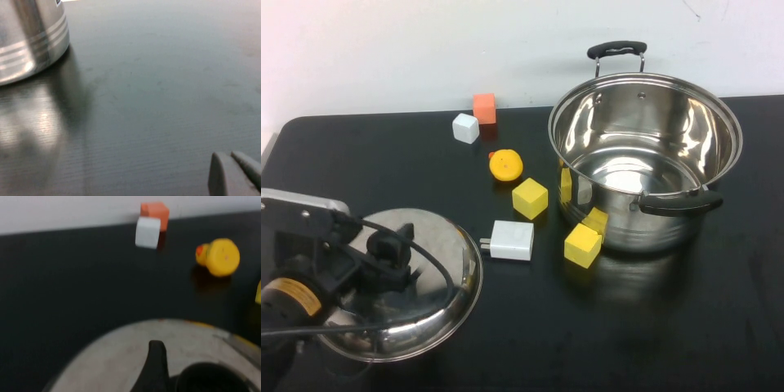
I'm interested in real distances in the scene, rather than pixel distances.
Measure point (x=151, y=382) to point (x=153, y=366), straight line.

That's roughly 1.0 centimeters.

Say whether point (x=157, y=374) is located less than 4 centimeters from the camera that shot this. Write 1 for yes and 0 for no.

0

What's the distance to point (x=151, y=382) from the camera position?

Somewhere near 7.6 centimeters.

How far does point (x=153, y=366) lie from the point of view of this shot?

8.6 centimeters or so.

